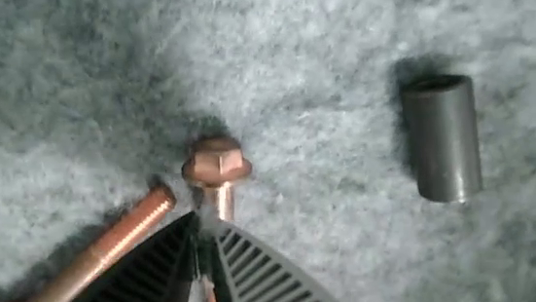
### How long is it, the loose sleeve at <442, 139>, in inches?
1.5 inches.

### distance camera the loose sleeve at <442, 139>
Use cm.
12.3 centimeters.

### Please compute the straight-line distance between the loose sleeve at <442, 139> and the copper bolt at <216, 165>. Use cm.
6.3 centimeters.

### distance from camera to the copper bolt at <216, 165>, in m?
0.124 meters.

